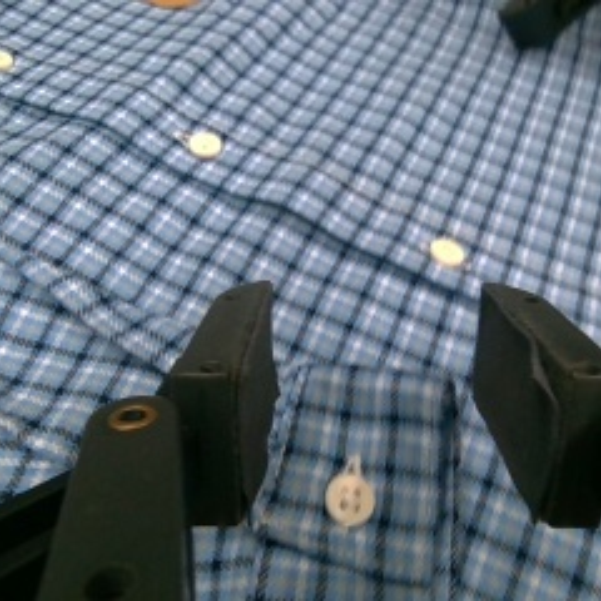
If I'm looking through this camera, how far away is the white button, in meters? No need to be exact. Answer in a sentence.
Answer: From the viewpoint of this photo, the white button is 0.12 m away.
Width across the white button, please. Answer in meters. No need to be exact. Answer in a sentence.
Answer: A grasp on the white button requires a jaw opening of about 0.01 m.
